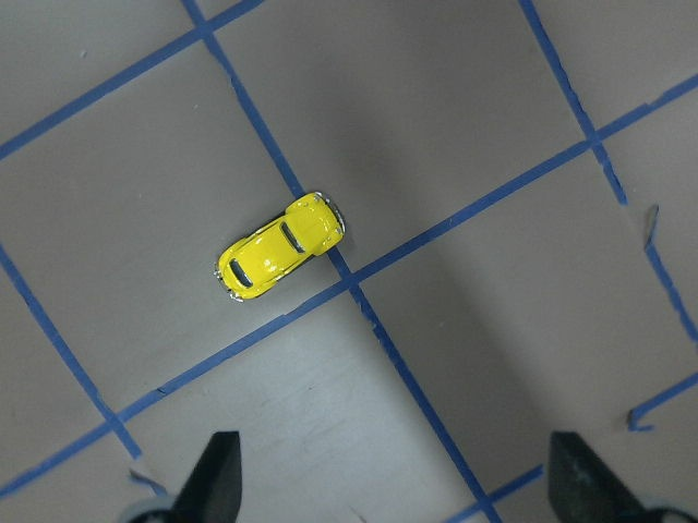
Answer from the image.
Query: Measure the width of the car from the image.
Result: roughly 4.1 cm
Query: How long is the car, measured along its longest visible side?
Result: roughly 11.5 cm
